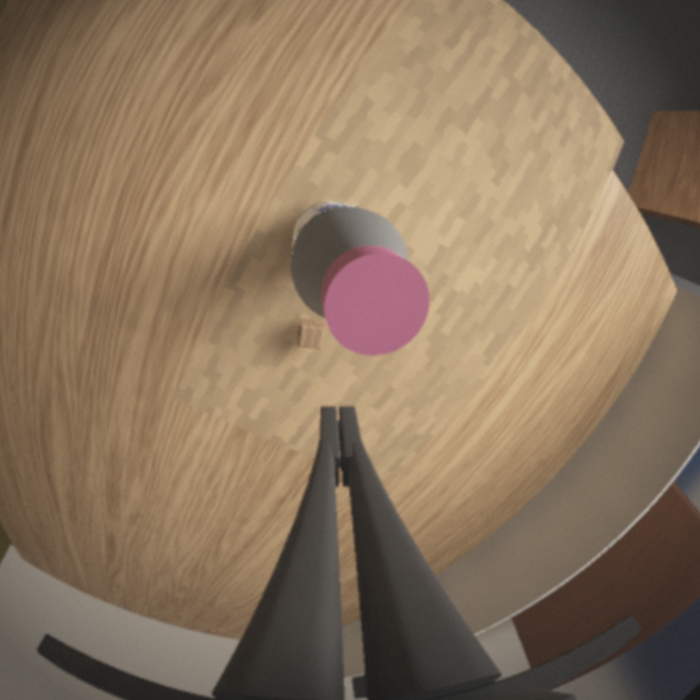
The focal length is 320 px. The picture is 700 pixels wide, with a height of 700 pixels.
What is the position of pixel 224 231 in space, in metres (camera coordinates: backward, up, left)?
(-0.215, 0.087, 0.092)

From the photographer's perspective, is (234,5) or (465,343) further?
(465,343)

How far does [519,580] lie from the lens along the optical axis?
406 millimetres

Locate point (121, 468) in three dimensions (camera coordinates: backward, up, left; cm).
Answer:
(-30.9, -15.2, 27.4)

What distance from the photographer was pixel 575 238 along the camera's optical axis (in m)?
0.259

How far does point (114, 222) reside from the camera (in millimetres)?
193

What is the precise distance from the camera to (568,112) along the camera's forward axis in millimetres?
199

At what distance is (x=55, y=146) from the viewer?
0.485ft

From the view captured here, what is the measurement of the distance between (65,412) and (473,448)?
483 mm

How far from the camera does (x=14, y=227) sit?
16.7cm

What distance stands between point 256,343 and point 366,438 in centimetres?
15.0

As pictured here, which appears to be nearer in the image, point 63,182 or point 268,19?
point 268,19

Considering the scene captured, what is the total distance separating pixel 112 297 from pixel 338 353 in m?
0.203

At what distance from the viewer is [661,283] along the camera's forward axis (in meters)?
0.311

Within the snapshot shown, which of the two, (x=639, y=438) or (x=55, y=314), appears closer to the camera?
(x=55, y=314)

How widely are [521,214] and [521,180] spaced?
3.0 centimetres

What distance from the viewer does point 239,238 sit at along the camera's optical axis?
219 mm
